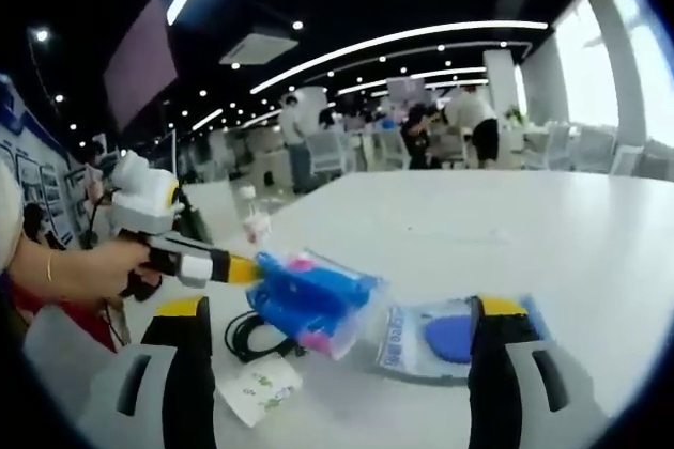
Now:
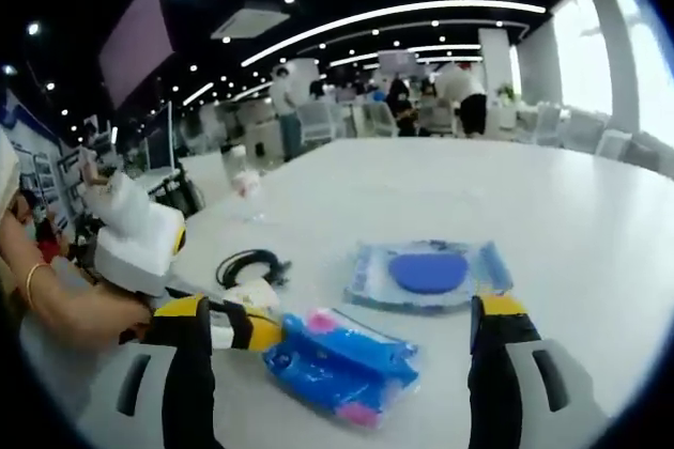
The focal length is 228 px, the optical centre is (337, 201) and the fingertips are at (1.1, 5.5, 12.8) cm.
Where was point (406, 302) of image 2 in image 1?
[444, 374]
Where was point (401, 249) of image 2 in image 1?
[436, 311]
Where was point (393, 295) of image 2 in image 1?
[429, 367]
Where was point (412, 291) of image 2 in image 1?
[450, 361]
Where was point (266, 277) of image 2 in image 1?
[282, 346]
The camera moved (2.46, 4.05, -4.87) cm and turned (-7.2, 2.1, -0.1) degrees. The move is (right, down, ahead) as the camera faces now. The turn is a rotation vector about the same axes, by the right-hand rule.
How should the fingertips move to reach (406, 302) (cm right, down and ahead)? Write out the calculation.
Match in image 1: (444, 374)
Lens distortion: too large to triangulate
Depth by eye: about 23.6 cm
Right of the camera: about 7.9 cm
Down from the camera: about 11.7 cm
From the fingertips = (right, down, depth) - fingertips = (7.9, 11.7, 23.6) - (1.1, 5.5, 12.8) = (6.8, 6.2, 10.8) cm
Between the fingers? no
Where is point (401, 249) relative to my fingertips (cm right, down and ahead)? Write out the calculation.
Match in image 1: (436, 311)
Lens distortion: too large to triangulate
Depth by eye: about 32.6 cm
Right of the camera: about 9.6 cm
Down from the camera: about 7.3 cm
From the fingertips = (right, down, depth) - fingertips = (9.6, 7.3, 32.6) - (1.1, 5.5, 12.8) = (8.5, 1.8, 19.8) cm
Between the fingers? no
